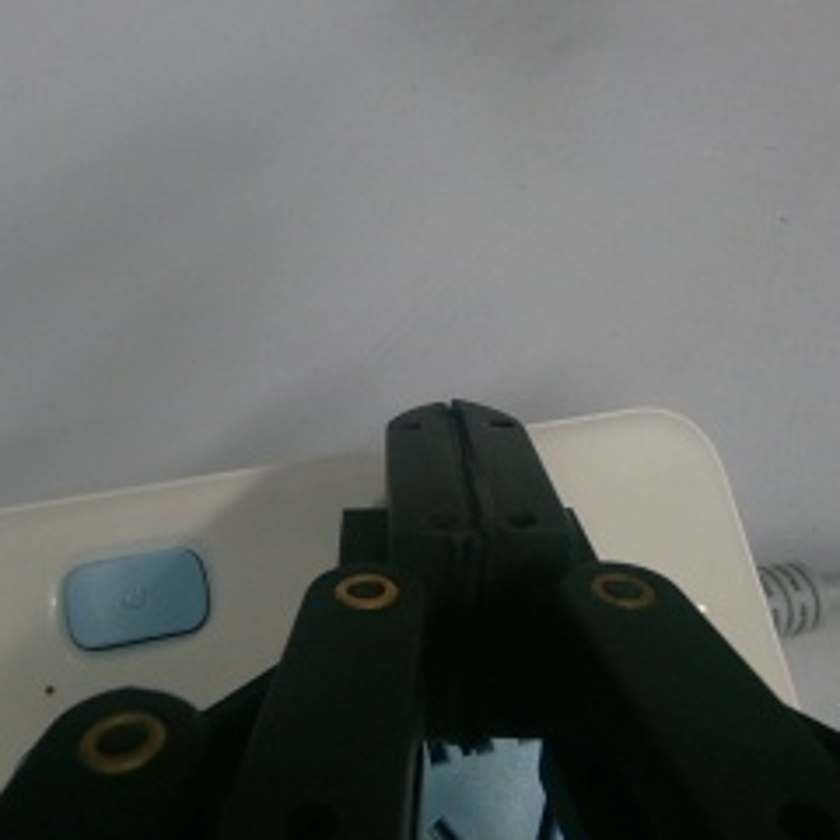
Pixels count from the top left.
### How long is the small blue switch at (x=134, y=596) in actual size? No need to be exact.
Estimated 2 centimeters.

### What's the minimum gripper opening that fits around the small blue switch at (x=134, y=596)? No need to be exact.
Best guess: 1 centimeter.

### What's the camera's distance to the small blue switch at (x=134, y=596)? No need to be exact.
10 centimeters or so.

